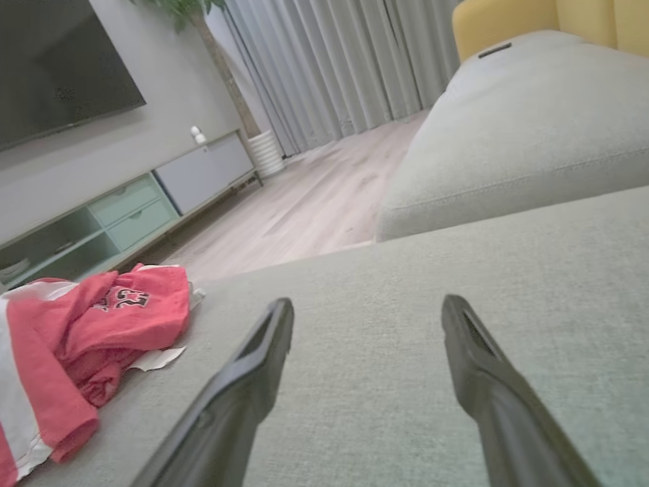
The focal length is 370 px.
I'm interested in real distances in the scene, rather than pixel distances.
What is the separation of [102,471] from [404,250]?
280 millimetres

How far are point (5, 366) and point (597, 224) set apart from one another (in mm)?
450

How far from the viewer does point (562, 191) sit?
0.458 metres

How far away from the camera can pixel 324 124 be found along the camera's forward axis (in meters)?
4.001

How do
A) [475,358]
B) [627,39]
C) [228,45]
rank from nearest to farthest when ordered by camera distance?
[475,358] → [627,39] → [228,45]

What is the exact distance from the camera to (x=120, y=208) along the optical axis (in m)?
2.188

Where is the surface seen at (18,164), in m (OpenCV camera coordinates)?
(-1.621, -0.416, 2.117)

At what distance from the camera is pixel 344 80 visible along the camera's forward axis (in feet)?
12.162

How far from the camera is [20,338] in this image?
0.296 m

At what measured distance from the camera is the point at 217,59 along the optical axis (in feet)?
11.142

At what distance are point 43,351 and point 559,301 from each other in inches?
14.30

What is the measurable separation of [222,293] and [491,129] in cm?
50.3

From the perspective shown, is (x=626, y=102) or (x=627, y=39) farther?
(x=627, y=39)

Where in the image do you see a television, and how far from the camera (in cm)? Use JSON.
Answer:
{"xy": [4, 63], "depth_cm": 207.6}

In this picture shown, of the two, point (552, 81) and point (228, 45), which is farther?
point (228, 45)

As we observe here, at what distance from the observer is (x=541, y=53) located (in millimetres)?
1175

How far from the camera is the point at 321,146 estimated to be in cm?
409.8

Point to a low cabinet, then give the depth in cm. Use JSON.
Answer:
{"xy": [108, 219], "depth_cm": 211.8}

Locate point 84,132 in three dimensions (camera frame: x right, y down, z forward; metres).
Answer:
(-1.477, -0.681, 2.469)
